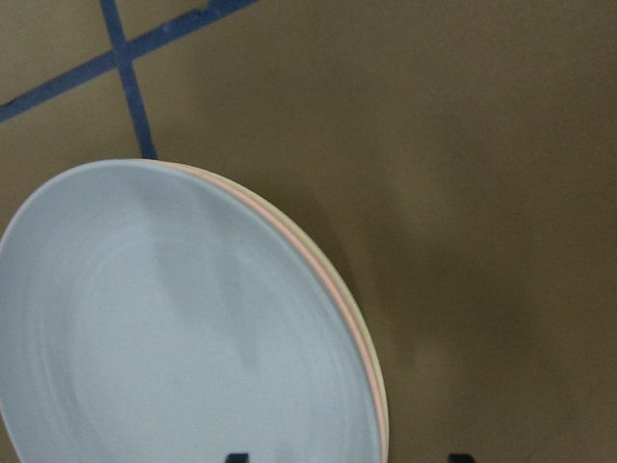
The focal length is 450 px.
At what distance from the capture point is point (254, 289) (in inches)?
8.10

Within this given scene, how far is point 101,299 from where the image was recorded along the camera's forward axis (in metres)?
0.243

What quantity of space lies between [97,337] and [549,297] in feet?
0.751

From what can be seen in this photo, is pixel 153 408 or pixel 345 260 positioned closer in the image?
pixel 345 260

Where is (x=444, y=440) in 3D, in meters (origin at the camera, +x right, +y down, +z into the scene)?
(0.062, 0.097, 0.204)

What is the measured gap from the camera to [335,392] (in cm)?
19.6

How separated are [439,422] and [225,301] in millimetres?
114

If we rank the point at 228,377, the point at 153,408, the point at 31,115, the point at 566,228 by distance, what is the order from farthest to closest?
1. the point at 31,115
2. the point at 153,408
3. the point at 228,377
4. the point at 566,228

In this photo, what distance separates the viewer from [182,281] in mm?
221

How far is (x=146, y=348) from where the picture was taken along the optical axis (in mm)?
237

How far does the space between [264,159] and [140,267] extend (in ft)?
0.280

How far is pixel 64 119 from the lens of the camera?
259 millimetres

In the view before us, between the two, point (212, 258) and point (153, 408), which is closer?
point (212, 258)

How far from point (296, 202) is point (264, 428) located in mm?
111

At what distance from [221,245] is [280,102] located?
73mm

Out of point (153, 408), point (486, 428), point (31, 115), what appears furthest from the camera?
point (31, 115)

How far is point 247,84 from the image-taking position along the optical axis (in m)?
0.215

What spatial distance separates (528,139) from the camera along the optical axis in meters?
0.177

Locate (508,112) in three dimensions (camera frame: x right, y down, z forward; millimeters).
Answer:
(80, -47, 178)

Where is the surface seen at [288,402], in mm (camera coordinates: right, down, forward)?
(-10, 81, 208)

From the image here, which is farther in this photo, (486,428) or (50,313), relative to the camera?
(50,313)

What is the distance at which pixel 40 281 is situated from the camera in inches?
9.78

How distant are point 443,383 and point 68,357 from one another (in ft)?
0.685
